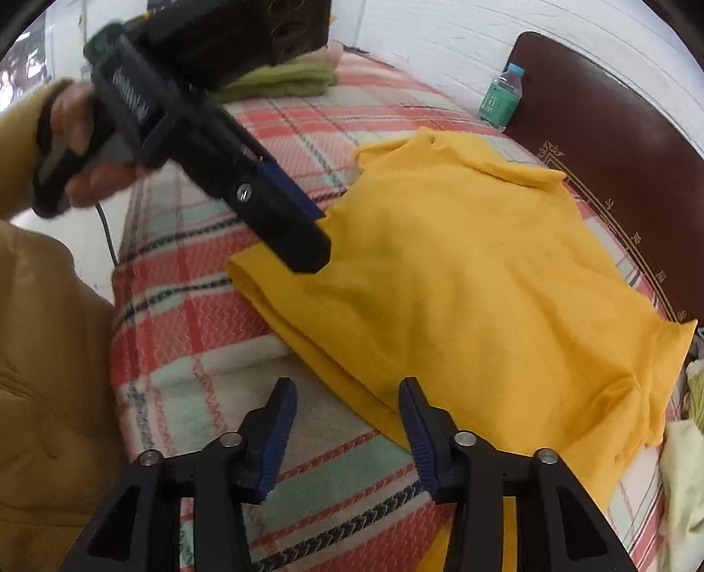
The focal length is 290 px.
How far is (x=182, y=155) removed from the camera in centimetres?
9.1

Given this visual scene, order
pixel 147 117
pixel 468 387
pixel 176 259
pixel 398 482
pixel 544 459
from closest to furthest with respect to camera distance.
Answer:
pixel 544 459
pixel 147 117
pixel 398 482
pixel 468 387
pixel 176 259

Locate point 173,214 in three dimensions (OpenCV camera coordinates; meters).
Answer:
(-0.141, -0.060, 0.193)

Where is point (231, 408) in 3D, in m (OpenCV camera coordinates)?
(-0.060, 0.060, 0.124)

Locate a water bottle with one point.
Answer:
[500, 96]

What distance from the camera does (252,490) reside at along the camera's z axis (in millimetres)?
60

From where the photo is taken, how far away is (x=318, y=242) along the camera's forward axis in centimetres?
12.3

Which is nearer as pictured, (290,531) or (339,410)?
(290,531)

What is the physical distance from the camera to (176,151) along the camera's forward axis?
0.292 feet

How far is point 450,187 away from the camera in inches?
9.48

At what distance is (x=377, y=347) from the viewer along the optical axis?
14.9cm

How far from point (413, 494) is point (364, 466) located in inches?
1.18

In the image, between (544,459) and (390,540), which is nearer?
(544,459)

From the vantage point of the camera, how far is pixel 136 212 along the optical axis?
19.0cm

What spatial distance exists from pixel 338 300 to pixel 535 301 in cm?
14.3

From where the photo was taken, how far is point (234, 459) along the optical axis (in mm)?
66

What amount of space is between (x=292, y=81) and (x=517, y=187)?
0.336 meters

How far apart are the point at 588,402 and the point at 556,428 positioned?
40mm

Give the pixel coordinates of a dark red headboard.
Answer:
(626,171)
